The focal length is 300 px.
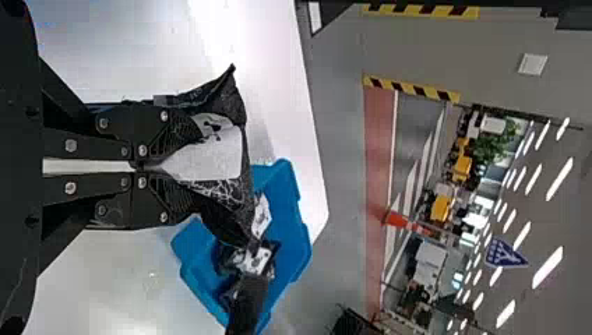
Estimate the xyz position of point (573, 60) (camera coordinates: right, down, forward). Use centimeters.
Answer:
(162.5, -62.2, 176.1)

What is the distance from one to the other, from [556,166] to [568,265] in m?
2.460

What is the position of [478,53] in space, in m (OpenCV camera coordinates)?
(1.227, -0.762, 2.021)

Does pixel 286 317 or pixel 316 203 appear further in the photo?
pixel 286 317

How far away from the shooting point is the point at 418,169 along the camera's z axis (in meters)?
5.945

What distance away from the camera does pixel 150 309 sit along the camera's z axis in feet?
1.414

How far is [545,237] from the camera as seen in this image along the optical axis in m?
5.095

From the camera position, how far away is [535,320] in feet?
14.415

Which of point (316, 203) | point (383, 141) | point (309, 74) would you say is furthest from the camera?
point (383, 141)

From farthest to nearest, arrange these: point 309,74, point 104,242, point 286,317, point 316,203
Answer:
point 286,317
point 309,74
point 316,203
point 104,242

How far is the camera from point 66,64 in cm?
27.5

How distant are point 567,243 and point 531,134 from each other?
4.359 metres

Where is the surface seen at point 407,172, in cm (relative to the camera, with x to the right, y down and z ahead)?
(192.3, 10.5, 524.9)

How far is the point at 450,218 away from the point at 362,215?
5098 millimetres

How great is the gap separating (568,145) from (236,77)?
24.214ft

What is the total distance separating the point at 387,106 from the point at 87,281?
343.8 cm

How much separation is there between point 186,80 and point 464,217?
8.647 meters

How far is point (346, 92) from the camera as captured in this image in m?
2.510

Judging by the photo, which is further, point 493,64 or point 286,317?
point 286,317

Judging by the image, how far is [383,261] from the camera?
592.7cm

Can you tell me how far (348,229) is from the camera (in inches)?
141.77

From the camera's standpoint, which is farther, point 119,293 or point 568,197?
point 568,197

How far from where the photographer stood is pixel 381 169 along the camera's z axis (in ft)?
13.204
